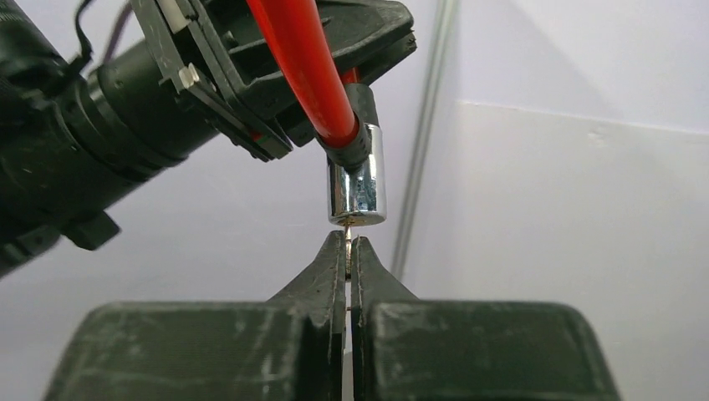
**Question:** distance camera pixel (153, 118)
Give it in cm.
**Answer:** I'd estimate 16.7 centimetres.

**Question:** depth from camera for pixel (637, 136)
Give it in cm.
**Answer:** Estimated at 56.4 centimetres.

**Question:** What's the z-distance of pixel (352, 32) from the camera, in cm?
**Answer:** Around 15.7 centimetres.

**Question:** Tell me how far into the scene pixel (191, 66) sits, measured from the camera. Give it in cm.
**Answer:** Close to 13.7 centimetres.

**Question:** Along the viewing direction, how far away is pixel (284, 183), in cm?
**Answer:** The camera is 68.9 centimetres from pixel (284, 183).

